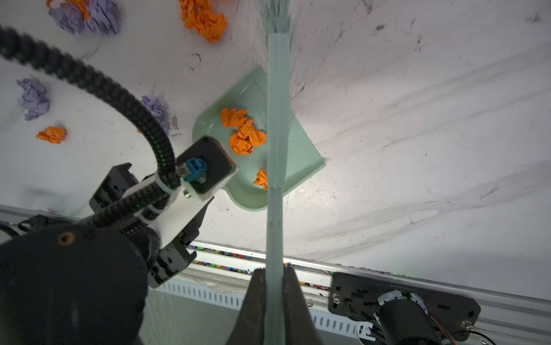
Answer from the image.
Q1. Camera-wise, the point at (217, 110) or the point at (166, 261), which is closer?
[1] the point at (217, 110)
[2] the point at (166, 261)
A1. 2

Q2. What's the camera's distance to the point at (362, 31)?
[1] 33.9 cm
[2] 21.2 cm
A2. 2

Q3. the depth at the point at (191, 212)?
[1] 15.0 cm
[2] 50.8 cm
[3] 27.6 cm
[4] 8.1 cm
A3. 1

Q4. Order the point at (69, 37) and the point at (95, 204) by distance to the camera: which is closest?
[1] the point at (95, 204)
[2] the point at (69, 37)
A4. 1

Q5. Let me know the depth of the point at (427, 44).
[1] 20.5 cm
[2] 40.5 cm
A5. 1

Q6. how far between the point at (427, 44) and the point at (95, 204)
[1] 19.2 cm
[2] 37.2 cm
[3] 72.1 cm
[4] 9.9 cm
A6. 2

